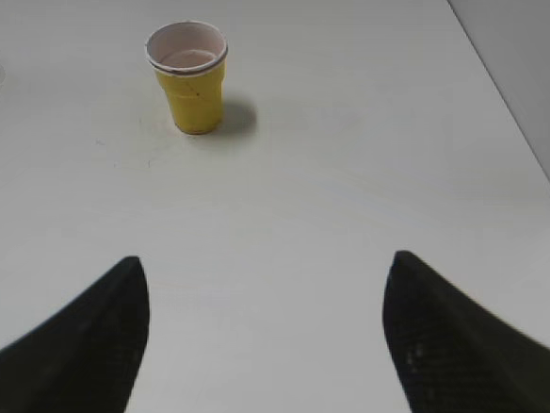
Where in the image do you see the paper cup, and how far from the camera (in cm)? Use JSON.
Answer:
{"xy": [190, 76], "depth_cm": 37.8}

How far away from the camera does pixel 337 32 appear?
21.61 inches

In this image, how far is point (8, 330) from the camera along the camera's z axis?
0.33 m

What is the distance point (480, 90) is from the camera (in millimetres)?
492

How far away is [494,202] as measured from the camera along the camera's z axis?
15.97 inches

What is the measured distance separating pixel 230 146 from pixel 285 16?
22.6cm

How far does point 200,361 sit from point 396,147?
26.2 cm

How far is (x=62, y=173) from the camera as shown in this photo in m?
0.41

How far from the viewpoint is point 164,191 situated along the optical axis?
403 millimetres

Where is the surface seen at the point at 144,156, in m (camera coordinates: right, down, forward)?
(-0.120, -0.046, 0.426)

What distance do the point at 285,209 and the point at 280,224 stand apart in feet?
0.06

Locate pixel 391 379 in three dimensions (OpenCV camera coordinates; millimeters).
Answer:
(78, 116, 315)

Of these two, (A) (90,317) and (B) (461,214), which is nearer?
(A) (90,317)

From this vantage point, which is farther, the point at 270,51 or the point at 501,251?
the point at 270,51

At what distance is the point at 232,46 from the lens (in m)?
0.53

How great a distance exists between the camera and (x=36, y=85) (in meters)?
0.48

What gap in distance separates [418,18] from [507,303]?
37.5 cm
